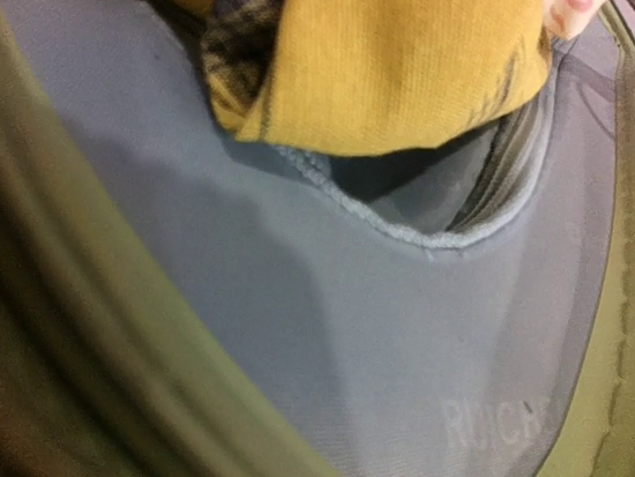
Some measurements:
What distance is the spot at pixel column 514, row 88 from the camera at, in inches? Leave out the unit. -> 2.5
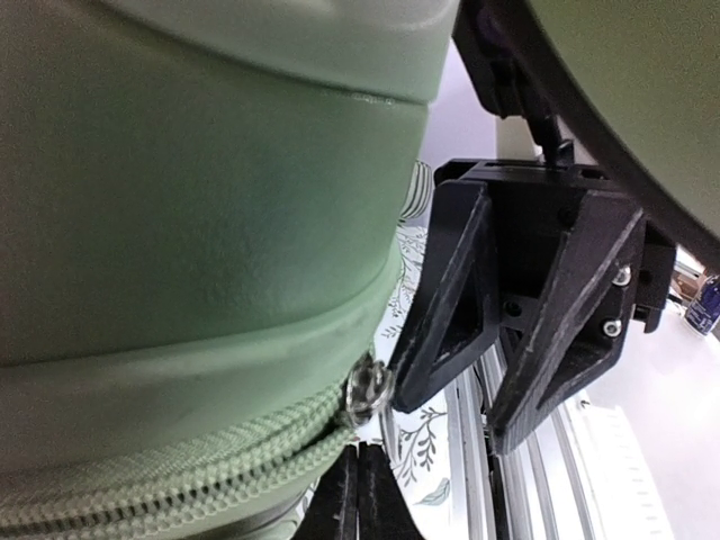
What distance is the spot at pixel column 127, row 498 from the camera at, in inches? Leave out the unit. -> 1.8
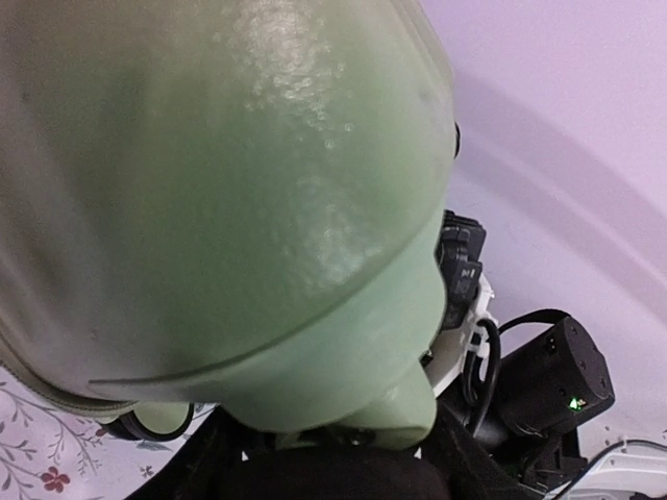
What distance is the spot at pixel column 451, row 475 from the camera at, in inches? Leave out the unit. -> 2.5
